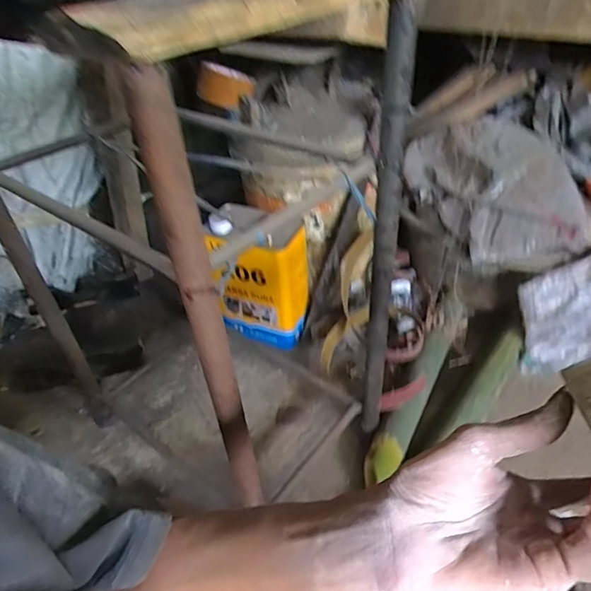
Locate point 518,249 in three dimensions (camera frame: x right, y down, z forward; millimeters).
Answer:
(363, -75, 767)

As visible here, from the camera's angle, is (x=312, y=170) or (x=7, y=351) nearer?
(x=312, y=170)

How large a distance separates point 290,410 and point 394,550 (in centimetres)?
60.0

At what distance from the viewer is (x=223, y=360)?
0.361 meters

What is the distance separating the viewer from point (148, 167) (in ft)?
0.863

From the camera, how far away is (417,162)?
89.5 centimetres

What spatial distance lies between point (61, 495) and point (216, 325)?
0.469 ft

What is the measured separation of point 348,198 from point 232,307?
304mm

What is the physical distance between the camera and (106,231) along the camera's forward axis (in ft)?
1.279

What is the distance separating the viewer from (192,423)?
81.5 cm

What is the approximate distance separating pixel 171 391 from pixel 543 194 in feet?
2.350

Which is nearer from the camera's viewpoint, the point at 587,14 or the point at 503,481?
the point at 503,481

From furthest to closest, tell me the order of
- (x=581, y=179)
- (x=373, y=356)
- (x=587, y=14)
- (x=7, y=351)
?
(x=7, y=351) → (x=581, y=179) → (x=587, y=14) → (x=373, y=356)

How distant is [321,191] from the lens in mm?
825

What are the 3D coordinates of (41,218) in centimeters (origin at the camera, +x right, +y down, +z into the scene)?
(-53.4, -16.3, 98.9)

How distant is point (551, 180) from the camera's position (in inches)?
28.78

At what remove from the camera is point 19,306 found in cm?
98.1

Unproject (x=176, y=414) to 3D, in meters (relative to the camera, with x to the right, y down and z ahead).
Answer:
(-0.209, 0.209, 0.827)

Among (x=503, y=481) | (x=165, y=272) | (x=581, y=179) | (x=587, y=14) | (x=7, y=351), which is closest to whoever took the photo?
(x=503, y=481)

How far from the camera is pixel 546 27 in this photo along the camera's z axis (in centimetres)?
72.1

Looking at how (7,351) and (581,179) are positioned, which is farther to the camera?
(7,351)

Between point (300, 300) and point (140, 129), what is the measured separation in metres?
0.651

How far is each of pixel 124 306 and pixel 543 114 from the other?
944mm
